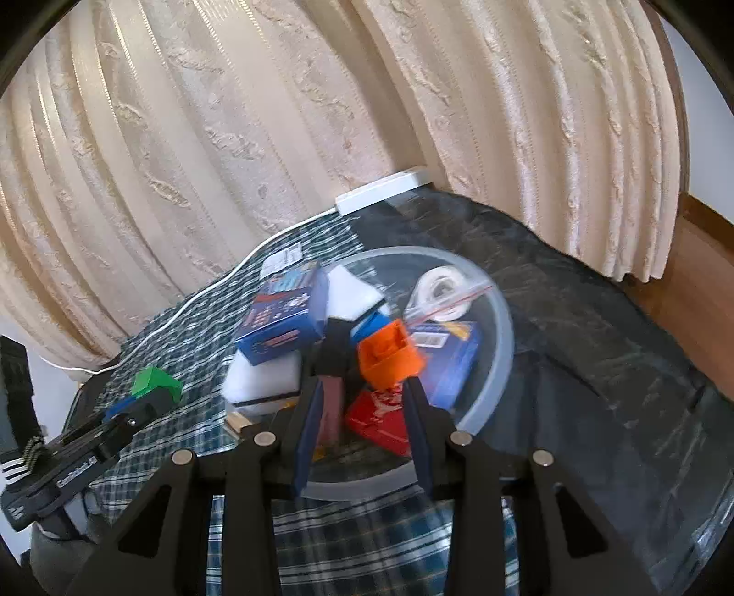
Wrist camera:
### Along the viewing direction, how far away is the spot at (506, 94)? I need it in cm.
31.4 centimeters

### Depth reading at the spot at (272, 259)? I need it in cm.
47.8 centimeters

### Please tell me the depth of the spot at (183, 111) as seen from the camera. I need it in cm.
30.5 centimeters

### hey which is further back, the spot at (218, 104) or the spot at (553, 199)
The spot at (553, 199)

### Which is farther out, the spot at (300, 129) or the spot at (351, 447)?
The spot at (300, 129)

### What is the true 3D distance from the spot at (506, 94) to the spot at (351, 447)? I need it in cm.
53.5 centimeters

